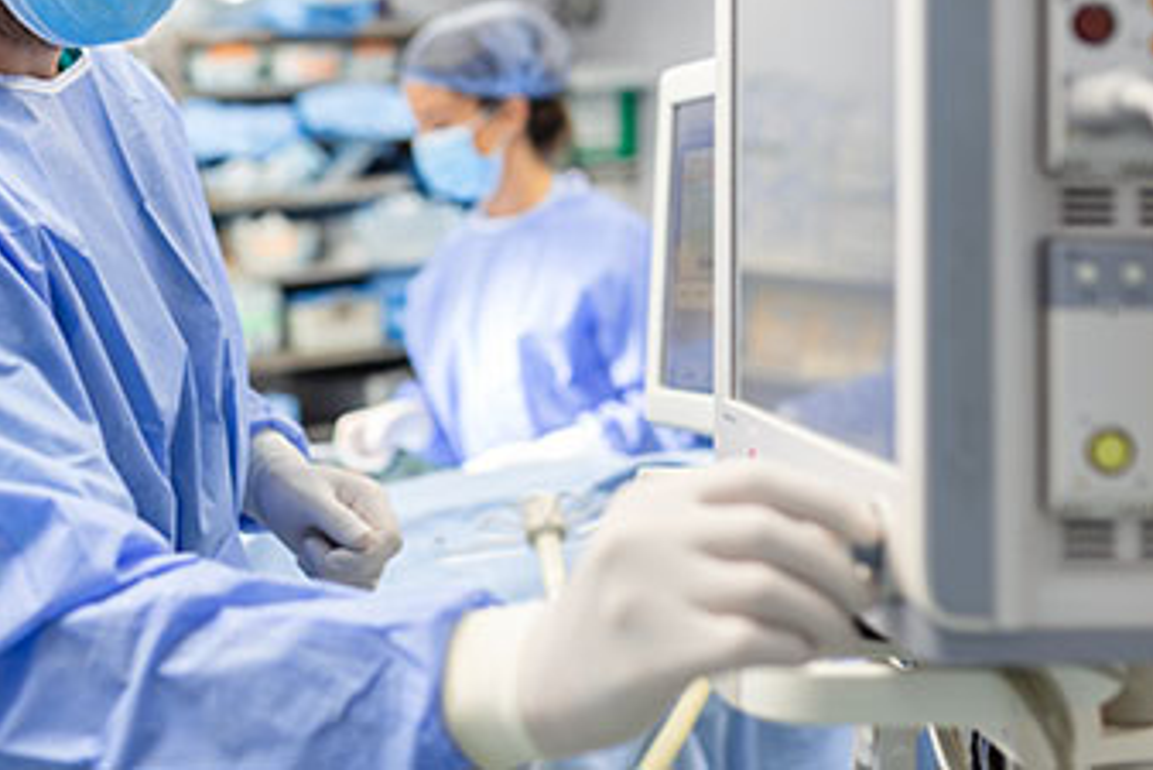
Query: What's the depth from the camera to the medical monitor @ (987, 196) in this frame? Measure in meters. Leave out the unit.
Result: 0.82
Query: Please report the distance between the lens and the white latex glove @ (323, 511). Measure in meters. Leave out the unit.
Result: 1.27
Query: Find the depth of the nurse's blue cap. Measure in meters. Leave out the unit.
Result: 2.67
